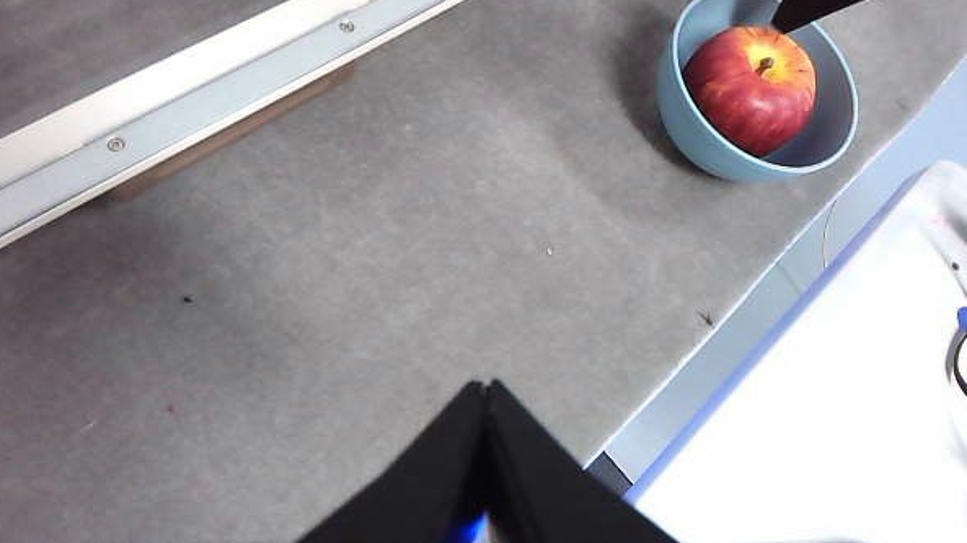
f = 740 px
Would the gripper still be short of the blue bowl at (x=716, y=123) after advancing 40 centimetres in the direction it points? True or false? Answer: False.
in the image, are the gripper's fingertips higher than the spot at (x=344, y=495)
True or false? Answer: True.
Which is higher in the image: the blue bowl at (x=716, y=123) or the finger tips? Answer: The blue bowl at (x=716, y=123).
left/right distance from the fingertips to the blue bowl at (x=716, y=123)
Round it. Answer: Right by 13 centimetres.
